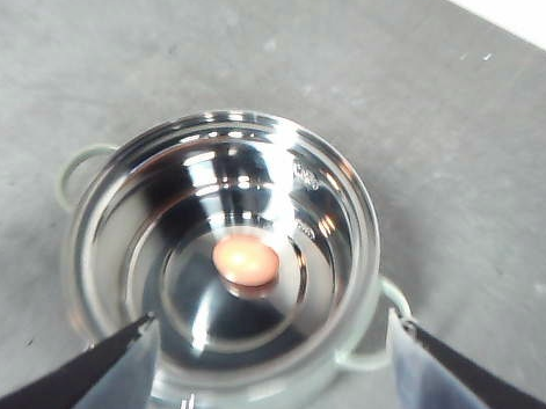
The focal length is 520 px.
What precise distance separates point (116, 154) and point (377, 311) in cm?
27.2

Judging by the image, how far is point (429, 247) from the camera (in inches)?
20.32

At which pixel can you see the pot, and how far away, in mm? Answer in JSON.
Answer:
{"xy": [181, 292], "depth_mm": 451}

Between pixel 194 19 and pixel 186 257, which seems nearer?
pixel 186 257

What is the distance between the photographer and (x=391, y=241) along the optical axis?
520 mm

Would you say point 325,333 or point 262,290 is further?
point 262,290

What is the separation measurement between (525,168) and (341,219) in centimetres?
26.7

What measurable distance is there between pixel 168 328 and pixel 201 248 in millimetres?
75

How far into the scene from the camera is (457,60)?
24.25 inches

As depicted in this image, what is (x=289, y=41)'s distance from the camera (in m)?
0.640

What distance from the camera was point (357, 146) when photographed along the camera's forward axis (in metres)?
0.571

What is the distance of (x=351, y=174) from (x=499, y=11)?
1.235ft

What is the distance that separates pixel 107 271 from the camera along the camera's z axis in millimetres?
399

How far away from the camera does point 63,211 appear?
54.9 cm

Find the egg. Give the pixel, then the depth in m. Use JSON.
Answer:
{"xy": [246, 261], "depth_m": 0.432}

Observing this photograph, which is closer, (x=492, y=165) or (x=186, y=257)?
(x=186, y=257)

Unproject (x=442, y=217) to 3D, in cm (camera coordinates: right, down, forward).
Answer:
(17.2, 1.3, 53.0)

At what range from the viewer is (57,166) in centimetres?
57.3

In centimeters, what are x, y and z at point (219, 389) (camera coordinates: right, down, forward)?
(-3.5, 12.2, 33.9)
